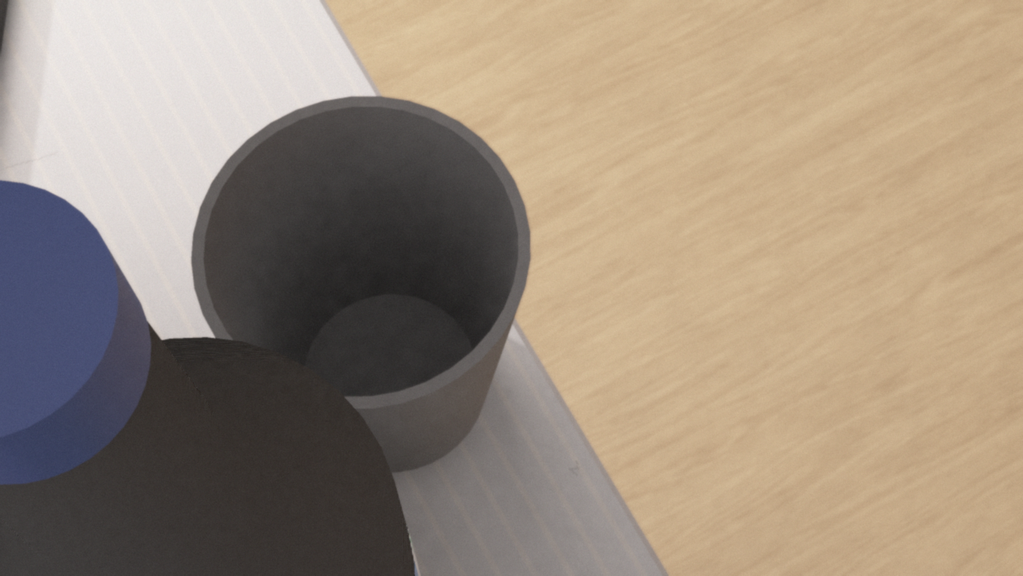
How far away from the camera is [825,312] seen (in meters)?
1.488

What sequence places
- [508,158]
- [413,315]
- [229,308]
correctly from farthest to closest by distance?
[508,158] > [413,315] > [229,308]

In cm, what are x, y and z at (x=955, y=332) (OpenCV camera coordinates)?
(39.7, 4.0, 148.1)

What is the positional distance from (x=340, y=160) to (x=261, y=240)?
30mm

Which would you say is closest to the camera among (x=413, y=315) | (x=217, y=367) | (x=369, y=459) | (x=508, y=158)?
(x=217, y=367)

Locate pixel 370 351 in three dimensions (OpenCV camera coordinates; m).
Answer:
(-0.042, 0.019, 0.490)

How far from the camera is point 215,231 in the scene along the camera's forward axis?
0.405m

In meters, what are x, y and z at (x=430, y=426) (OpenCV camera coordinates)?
(-0.021, 0.035, 0.423)

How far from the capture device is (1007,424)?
1.449 metres

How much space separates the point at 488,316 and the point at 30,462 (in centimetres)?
27.9

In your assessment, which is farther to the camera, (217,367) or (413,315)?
(413,315)

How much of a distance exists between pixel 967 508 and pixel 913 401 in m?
0.103

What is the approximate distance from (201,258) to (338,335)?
0.101m

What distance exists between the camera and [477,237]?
0.440 metres

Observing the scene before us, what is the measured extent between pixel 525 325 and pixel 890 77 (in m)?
0.429

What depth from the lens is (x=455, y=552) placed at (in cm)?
47.2

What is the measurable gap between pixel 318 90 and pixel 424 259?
84 millimetres

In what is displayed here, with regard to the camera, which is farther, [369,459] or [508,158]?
[508,158]

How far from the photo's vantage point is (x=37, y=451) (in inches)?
7.05

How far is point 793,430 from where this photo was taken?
1.448 m

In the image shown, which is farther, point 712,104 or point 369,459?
point 712,104

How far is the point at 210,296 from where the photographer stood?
393 millimetres

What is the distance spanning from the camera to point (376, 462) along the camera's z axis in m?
0.285
